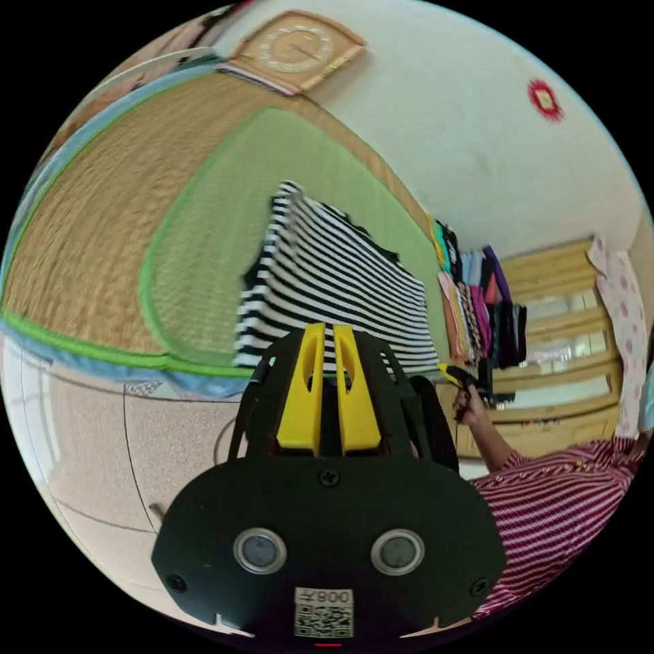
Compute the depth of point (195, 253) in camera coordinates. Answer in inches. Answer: about 8 in
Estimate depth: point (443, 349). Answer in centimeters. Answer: about 82 cm
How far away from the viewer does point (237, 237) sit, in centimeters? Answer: about 24 cm
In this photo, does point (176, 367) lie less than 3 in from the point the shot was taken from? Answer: nope
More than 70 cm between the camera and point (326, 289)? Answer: nope
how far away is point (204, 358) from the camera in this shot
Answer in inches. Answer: about 7 in
